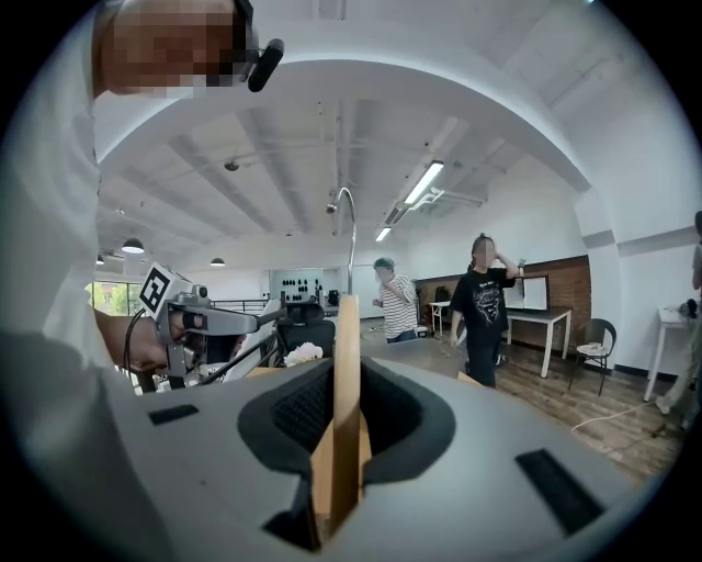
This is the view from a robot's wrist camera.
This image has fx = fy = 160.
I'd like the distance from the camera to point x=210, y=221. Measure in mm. 4181
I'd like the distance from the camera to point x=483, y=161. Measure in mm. 1983
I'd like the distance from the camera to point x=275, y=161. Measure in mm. 2555
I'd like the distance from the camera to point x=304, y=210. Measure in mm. 4536
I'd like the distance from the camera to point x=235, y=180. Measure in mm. 2931
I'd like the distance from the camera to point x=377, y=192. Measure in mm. 3593
